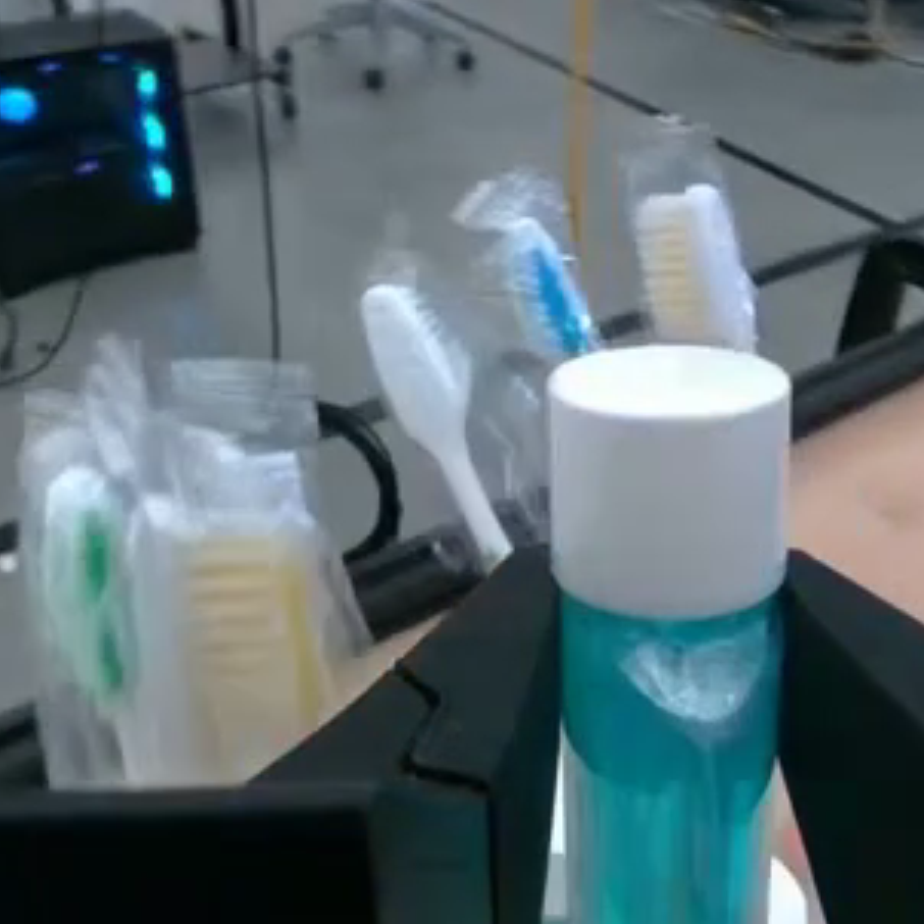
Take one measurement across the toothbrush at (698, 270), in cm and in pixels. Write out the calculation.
Actual span ≈ 1.8 cm
Edges: (642, 280), (742, 264)
Span in pixels = sqrt((742 - 642)^2 + (280 - 264)^2) = 101 px
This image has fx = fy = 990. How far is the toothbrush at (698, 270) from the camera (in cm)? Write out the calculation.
Distance from the camera = focal length * actual span / span in pixels = 990 * 1.8 / 101 = 17.6 cm
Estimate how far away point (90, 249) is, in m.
2.152
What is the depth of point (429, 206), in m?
2.545
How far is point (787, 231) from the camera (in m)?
2.561
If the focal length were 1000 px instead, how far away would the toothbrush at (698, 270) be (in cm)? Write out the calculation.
Distance from the camera = focal length * actual span / span in pixels = 1000 * 1.8 / 101 = 17.8 cm
